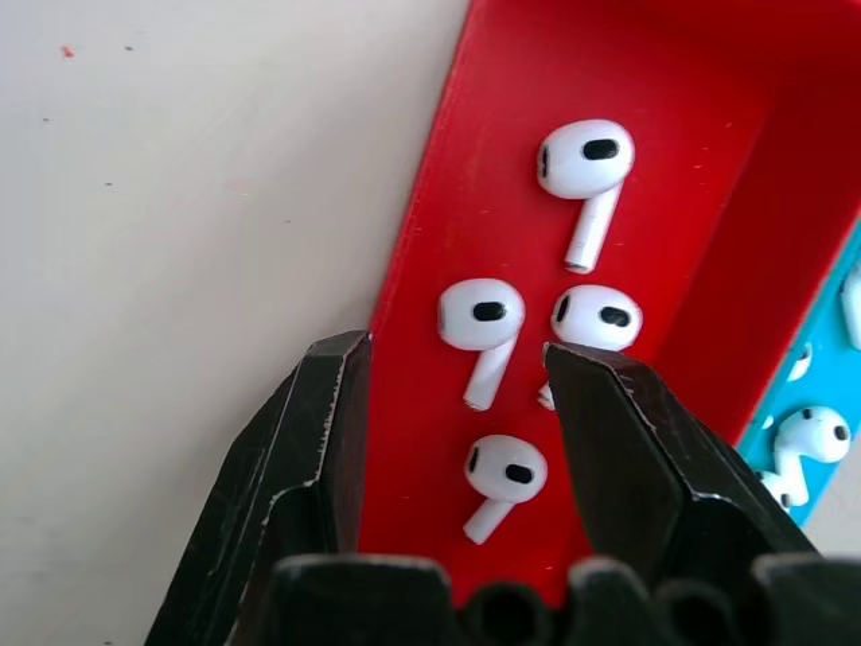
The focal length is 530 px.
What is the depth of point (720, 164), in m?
0.115
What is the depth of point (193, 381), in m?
0.111
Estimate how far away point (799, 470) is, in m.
0.137
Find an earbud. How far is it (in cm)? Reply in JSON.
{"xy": [587, 155], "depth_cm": 9.9}
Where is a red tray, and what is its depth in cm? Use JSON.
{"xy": [736, 94], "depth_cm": 11.1}
